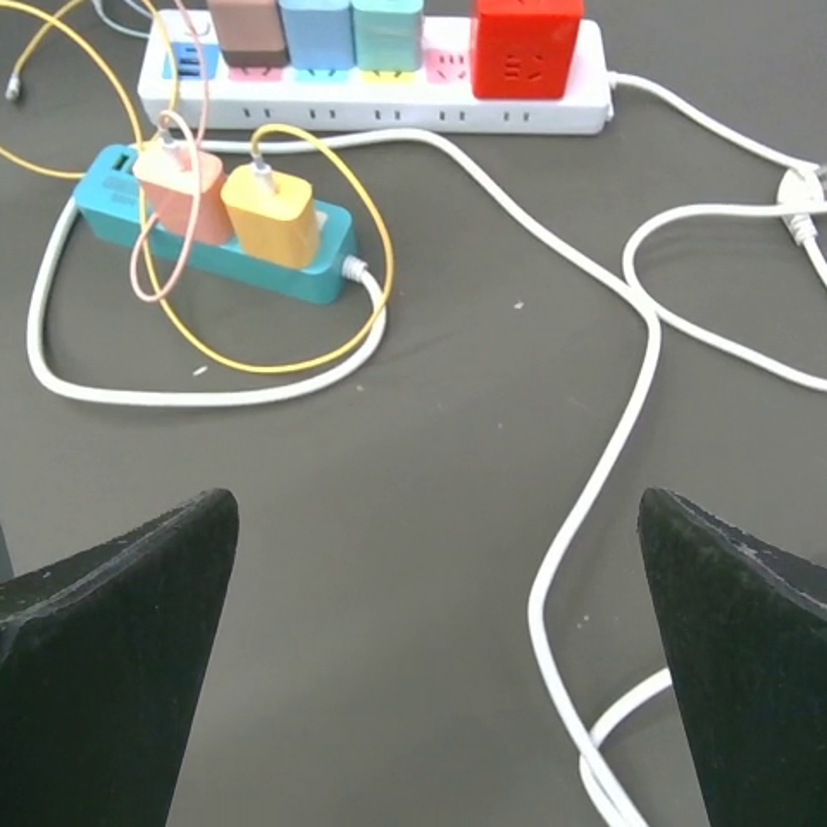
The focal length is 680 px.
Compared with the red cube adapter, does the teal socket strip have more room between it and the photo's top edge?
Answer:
Yes
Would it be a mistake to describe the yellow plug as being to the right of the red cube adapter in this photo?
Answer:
Yes
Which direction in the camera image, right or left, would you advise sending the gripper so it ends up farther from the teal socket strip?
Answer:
Right
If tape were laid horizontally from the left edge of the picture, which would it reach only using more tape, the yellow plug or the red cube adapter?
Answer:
The red cube adapter
